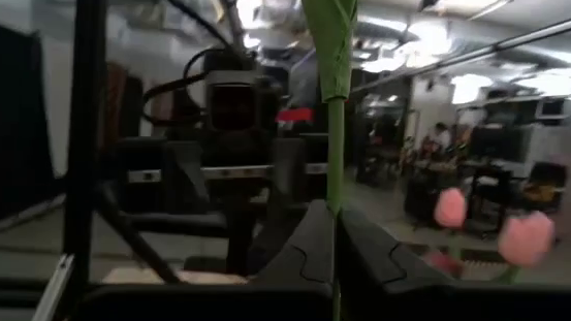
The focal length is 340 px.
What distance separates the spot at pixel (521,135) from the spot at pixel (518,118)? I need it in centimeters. Roughly 26.7 cm
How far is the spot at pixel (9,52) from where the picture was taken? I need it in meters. Roughly 2.868 m
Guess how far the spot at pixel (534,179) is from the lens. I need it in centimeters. Roughly 426.4 cm
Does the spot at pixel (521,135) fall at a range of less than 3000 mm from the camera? No
